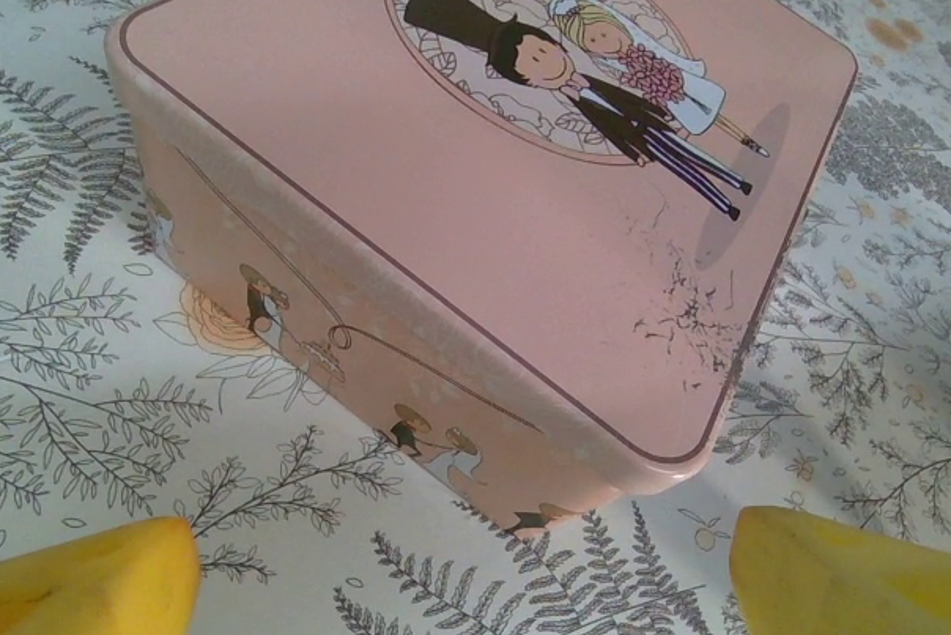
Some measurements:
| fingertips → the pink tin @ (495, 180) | 10 centimeters. |
